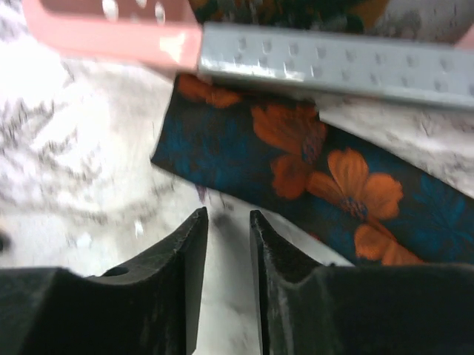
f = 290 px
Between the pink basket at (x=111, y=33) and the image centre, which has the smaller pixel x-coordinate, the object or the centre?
the object

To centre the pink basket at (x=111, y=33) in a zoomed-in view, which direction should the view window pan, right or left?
left

